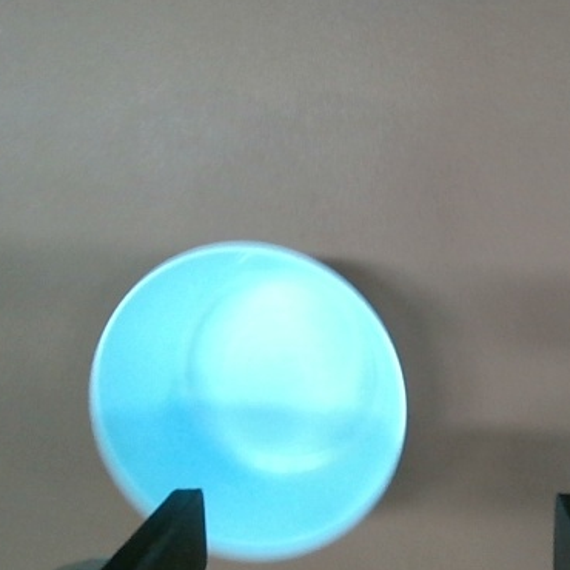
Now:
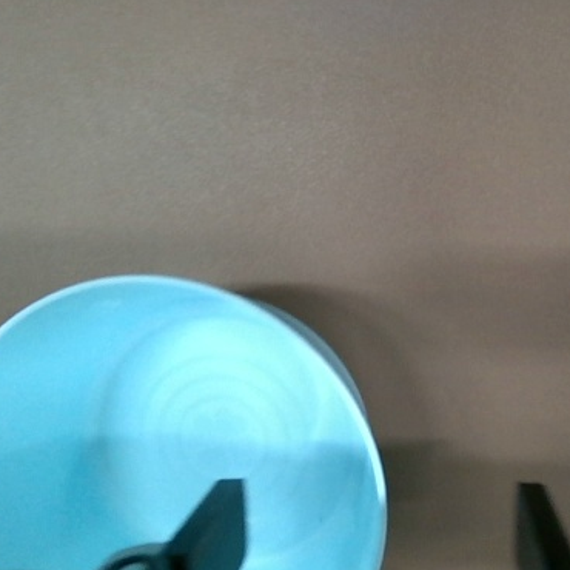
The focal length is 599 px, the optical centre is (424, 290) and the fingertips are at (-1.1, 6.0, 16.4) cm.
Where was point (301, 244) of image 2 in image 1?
[343, 227]
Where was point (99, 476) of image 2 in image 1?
[192, 413]
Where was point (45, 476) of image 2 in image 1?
[159, 414]
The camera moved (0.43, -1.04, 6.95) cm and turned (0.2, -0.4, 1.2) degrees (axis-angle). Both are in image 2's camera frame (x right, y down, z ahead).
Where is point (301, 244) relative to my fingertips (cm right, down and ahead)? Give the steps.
Match in image 1: (343, 227)
Lens distortion: small
Without the rotation = (343, 227) rotated by (-0.2, 0.4, -1.2) degrees = (346, 231)
Disparity in x = 346 − 301 = 45 px
Pixels from centre = 346 − 424 = -78 px
Depth = (focal length × move right − pixels from centre × move ahead) / disparity = (599 × 0.43 − (-78) × 6.95) / 45 = (257.57 − (-542.1)) / 45 = 799.67 / 45 = 17.8 cm
Right of the camera = (x − centre x) × depth / focal length = (301 − 424) × 17.8 / 599 = -3.7 cm
Down from the camera = (y − centre y) × depth / focal length = (244 − 290) × 17.8 / 599 = -1.4 cm
Offset = (right, down, depth) − fingertips = (-3.7, -1.4, 17.8) − (-1.1, 6.0, 16.4) = (-2.6, -7.4, 1.4) cm
Is that point where the fingertips would close? no
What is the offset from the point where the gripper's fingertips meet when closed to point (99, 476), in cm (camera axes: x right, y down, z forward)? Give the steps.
Match in image 1: (192, 413)
Lens distortion: small
Without the rotation = (192, 413) rotated by (-0.2, 0.4, -1.2) degrees = (199, 420)
Disparity in x = 199 − 99 = 100 px
Pixels from centre = 199 − 424 = -225 px
Depth = (focal length × move right − pixels from centre × move ahead) / disparity = (599 × 0.43 − (-225) × 6.95) / 100 = (257.57 − (-1563.75)) / 100 = 1821.32 / 100 = 18.2 cm
Right of the camera = (x − centre x) × depth / focal length = (99 − 424) × 18.2 / 599 = -9.9 cm
Down from the camera = (y − centre y) × depth / focal length = (476 − 290) × 18.2 / 599 = 5.7 cm
Offset = (right, down, depth) − fingertips = (-9.9, 5.7, 18.2) − (-1.1, 6.0, 16.4) = (-8.8, -0.3, 1.8) cm
Is that point where the fingertips would close? no
